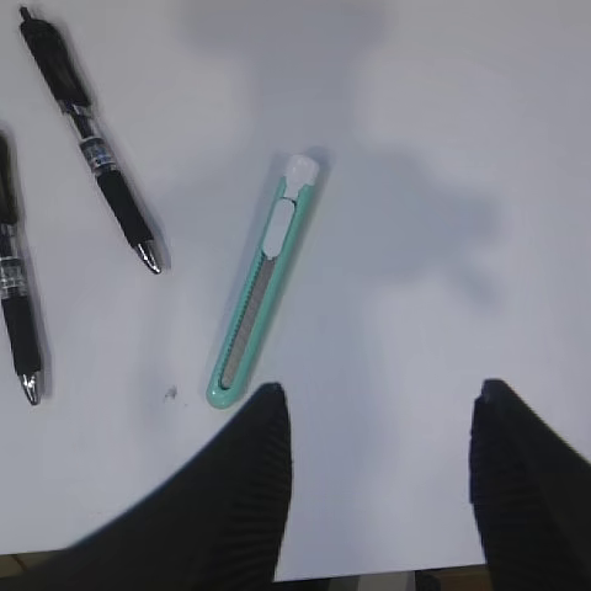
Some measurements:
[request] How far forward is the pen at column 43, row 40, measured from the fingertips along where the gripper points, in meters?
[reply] 0.222
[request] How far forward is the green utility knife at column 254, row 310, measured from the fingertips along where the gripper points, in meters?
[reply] 0.159
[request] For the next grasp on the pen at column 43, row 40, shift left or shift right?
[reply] left
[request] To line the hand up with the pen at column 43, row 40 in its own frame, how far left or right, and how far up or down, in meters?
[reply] left 0.159, up 0.054
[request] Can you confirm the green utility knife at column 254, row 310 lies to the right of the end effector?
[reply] No
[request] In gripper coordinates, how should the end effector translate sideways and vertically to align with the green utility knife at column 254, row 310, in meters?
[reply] left 0.057, down 0.064
